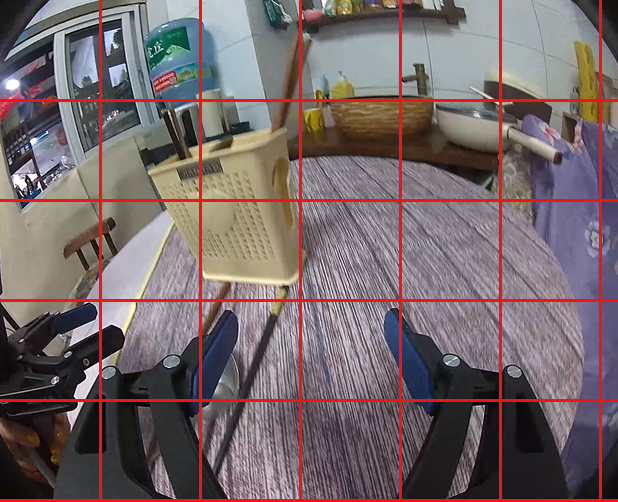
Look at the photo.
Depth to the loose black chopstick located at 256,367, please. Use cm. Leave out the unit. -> 18.6
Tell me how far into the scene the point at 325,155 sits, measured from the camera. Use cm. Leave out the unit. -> 75.0
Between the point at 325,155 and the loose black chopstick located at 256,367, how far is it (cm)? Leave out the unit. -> 70.7
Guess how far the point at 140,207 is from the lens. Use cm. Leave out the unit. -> 85.7
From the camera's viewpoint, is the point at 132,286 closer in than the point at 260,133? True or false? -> false
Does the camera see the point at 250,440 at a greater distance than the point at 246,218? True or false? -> false
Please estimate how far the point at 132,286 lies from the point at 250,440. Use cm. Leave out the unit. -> 30.2
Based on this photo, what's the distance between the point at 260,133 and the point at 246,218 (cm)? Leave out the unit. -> 9.1
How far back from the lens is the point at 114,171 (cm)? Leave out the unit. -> 70.7
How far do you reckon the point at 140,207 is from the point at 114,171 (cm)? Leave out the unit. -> 21.0
